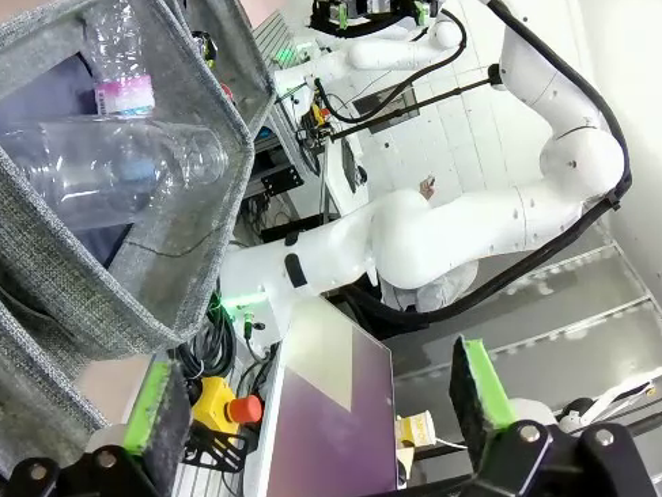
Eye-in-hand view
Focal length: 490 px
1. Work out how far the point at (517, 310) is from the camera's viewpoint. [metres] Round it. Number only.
3.3
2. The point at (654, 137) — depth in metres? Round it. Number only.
2.5
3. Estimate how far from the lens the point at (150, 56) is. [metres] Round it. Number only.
0.4
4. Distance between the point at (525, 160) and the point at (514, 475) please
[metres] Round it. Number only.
3.9
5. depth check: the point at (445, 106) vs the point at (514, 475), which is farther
point at (445, 106)
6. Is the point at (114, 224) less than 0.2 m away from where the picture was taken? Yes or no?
no
